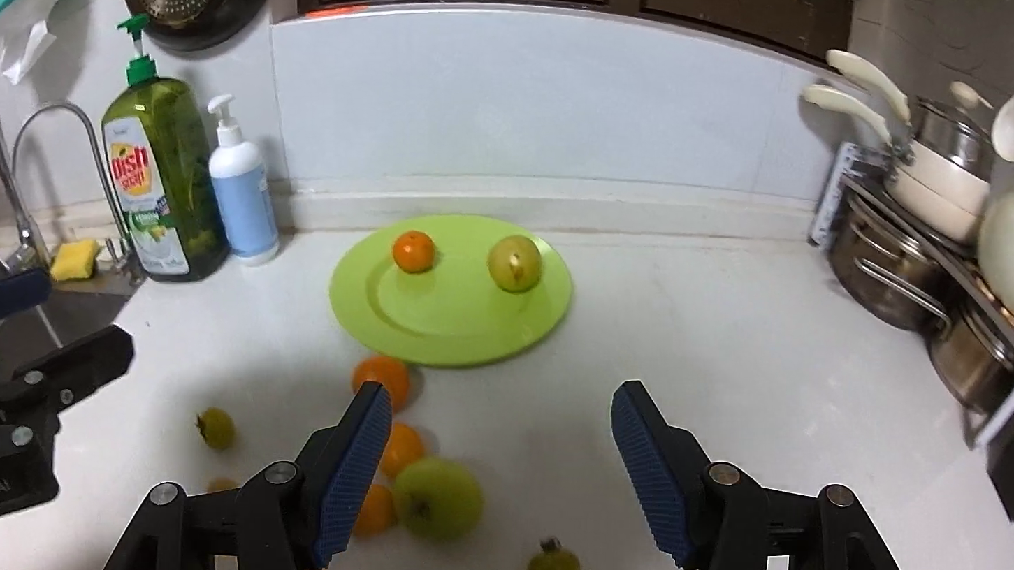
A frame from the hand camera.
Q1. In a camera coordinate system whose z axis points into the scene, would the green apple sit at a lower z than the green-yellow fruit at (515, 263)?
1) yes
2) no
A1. 1) yes

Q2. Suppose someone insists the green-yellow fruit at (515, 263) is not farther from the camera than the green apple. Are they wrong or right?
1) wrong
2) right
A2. 1) wrong

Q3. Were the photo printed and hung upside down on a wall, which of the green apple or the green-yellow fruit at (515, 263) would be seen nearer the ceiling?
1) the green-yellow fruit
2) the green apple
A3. 2) the green apple

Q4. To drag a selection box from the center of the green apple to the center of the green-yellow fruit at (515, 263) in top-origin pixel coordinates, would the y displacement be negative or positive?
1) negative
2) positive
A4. 1) negative

